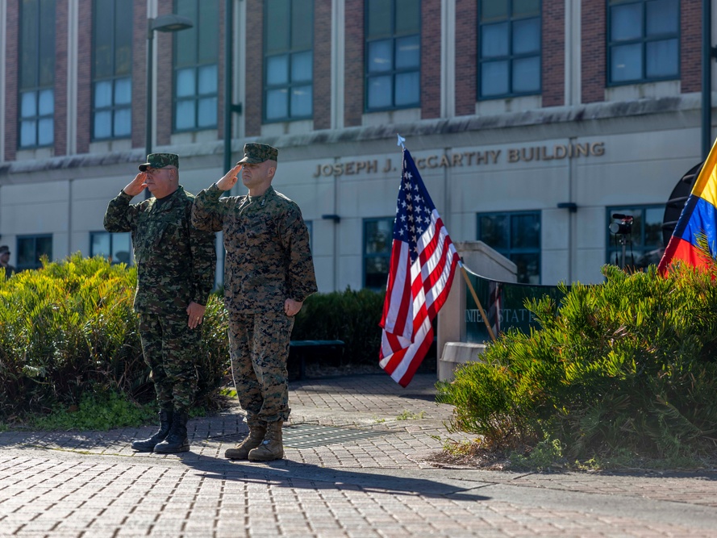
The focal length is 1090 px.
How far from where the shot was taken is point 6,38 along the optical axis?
31.7m

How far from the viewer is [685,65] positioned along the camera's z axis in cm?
2042

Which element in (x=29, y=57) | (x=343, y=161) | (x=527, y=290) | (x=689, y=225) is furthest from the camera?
(x=29, y=57)

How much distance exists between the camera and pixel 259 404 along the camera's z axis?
7.14 meters

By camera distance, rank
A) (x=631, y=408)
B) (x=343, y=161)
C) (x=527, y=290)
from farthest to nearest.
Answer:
(x=343, y=161)
(x=527, y=290)
(x=631, y=408)

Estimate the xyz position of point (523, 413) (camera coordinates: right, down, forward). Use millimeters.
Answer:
(1040, 912, 6887)

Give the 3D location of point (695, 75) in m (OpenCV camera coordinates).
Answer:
(6.29, -3.61, 20.33)

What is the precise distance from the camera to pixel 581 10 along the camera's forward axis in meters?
21.8

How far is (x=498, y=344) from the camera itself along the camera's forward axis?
7.37 m

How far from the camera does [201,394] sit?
375 inches

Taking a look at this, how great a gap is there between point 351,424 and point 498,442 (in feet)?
7.15

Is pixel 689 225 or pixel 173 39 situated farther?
pixel 173 39

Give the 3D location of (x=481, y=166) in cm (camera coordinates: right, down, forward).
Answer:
(258, -216, 2294)

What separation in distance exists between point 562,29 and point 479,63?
200 centimetres

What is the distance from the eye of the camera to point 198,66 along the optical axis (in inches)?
1090

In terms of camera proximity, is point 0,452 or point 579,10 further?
point 579,10

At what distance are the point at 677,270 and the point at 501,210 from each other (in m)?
15.4

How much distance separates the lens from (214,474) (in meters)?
6.39

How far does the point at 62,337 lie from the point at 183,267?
7.04 ft

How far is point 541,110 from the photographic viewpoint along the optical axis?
866 inches

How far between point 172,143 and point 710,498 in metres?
23.7

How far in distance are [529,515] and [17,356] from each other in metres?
5.29

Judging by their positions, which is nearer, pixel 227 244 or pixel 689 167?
pixel 227 244
